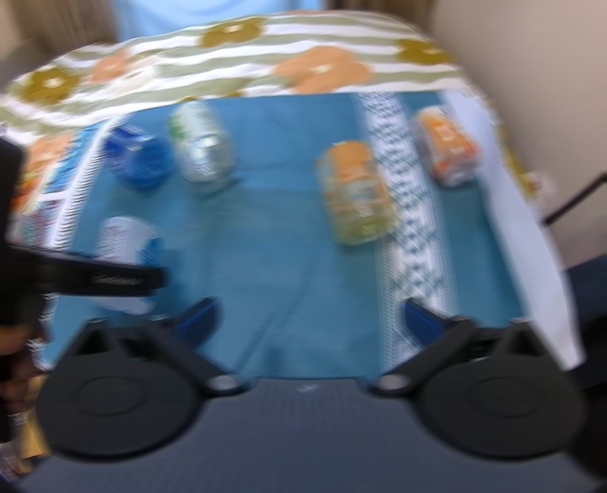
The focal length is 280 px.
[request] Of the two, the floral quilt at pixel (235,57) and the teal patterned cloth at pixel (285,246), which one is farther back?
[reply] The floral quilt.
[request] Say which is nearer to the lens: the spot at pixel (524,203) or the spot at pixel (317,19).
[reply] The spot at pixel (524,203).
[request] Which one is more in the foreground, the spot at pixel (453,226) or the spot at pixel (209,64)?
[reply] The spot at pixel (453,226).
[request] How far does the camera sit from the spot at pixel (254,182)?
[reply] About 31.1 centimeters.
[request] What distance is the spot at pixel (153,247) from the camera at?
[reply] About 22.2 centimeters.
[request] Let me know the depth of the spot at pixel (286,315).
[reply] About 24.2 centimeters.
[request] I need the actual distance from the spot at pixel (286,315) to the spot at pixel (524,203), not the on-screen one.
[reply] About 25.1 centimeters.
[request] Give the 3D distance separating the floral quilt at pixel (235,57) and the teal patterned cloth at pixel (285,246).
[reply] About 81.1 centimeters.
